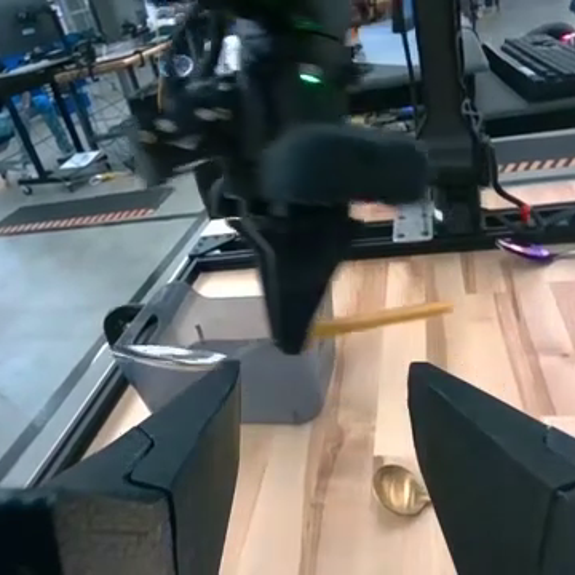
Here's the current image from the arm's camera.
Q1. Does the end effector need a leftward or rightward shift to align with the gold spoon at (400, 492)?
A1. right

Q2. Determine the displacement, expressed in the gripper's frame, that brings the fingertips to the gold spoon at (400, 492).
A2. right by 3.1 inches, down by 8.5 inches, forward by 8.4 inches

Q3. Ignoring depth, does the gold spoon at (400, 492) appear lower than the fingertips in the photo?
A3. yes

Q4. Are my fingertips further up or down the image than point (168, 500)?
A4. up

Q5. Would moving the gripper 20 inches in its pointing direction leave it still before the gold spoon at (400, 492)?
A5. no

